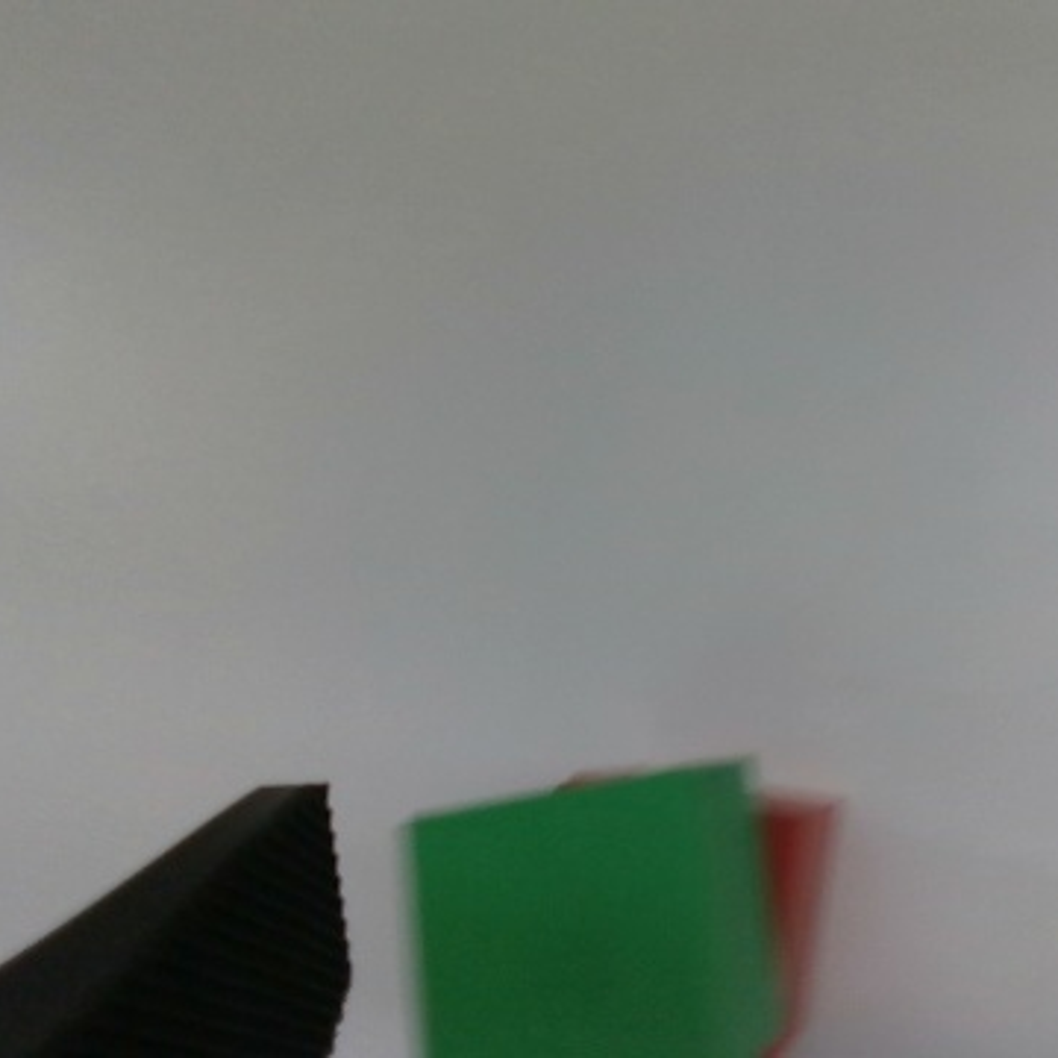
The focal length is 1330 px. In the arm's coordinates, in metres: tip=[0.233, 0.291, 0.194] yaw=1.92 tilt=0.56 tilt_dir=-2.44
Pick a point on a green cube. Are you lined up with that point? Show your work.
Green cube: pixel (592, 956)
Where the gripper would land: (932, 809)
Gap right in the picture: about -0.046 m
Gap up in the picture: about -0.019 m
Picture right, in the arm's axes = (cos(yaw), sin(yaw)) = (cos(1.92), sin(1.92)) = (-0.342, 0.940)
Picture up, in the arm's axes = (-sin(yaw), cos(yaw)) = (-0.940, -0.342)
Move = gap right * picture right + gap up * picture up = -0.046 * (-0.342, 0.940) + (-0.019) * (-0.940, -0.342) = (0.034, -0.037) m
Target = tip + move = (0.233, 0.291) + (0.034, -0.037) = (0.267, 0.254) m
Length of the move = sqrt(0.034^2 + (-0.037)^2) = 0.050 m
Lined up (within 0.02 m)? 0.050 >= 0.02, so no
